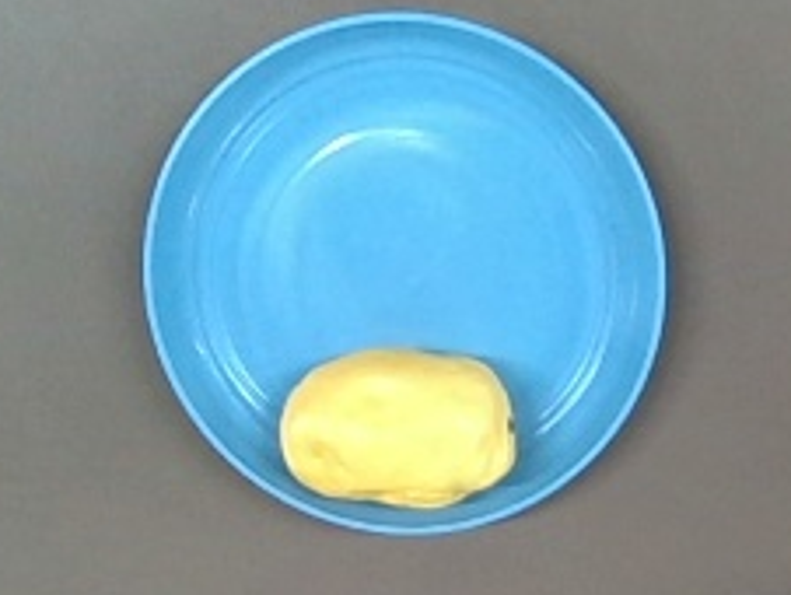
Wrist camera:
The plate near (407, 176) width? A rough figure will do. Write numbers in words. twenty centimetres
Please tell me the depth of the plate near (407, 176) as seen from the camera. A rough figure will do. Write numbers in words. fifty-two centimetres
